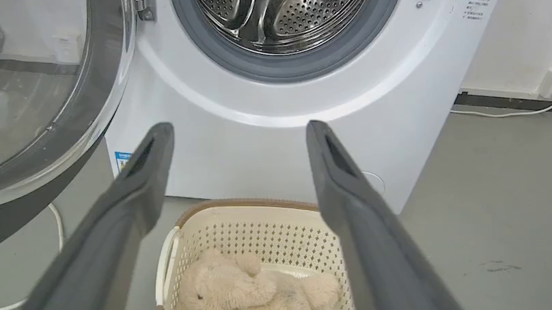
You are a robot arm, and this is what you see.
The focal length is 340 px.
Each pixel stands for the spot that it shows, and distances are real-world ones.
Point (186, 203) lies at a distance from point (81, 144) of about 42.3 cm.
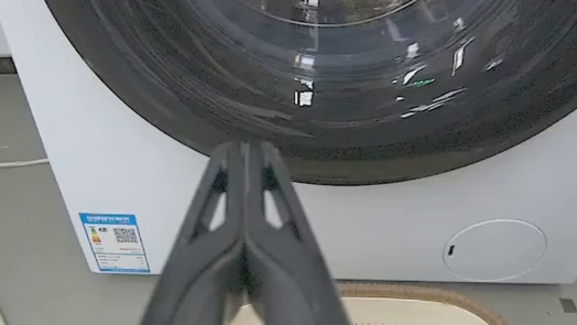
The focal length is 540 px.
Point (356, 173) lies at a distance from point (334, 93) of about 7.9 cm.
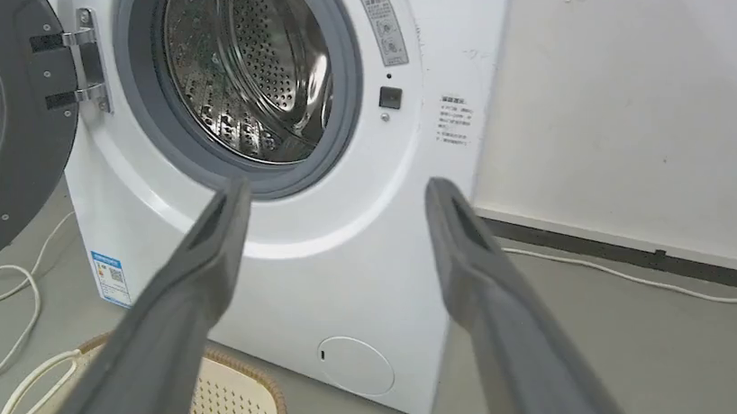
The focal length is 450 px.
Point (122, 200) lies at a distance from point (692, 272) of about 110.9 cm.
